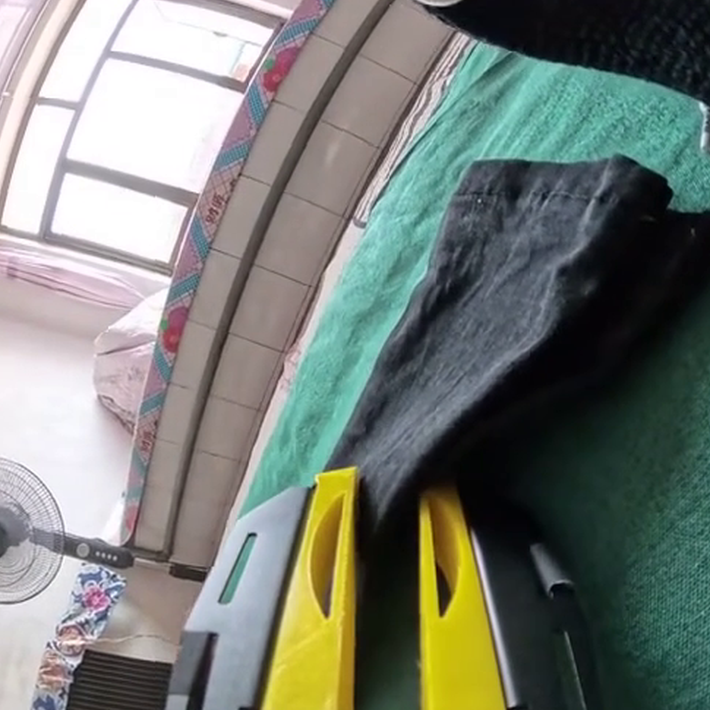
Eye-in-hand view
Question: The spot at pixel column 141, row 498 vs the spot at pixel column 107, row 447, which is nearer the lens?
Answer: the spot at pixel column 141, row 498

Question: How far into the scene is the spot at pixel column 268, row 280, counting from the camera? A rough figure will do.
Answer: about 6 ft

Question: I want to know how far the spot at pixel column 312, row 221 is from the spot at pixel column 107, row 447. A rough figure will do.
Answer: about 8 ft

Question: Out of the spot at pixel column 123, row 453 and the spot at pixel column 78, row 217, which is closer in?
Answer: the spot at pixel column 123, row 453

